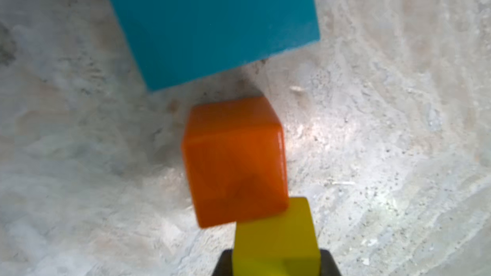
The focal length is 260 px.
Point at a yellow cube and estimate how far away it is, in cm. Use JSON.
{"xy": [277, 253], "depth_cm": 7.0}
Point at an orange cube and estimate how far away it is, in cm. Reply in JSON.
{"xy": [232, 144], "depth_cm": 7.5}
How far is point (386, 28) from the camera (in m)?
0.105
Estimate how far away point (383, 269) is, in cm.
15.1
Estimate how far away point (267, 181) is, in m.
0.079
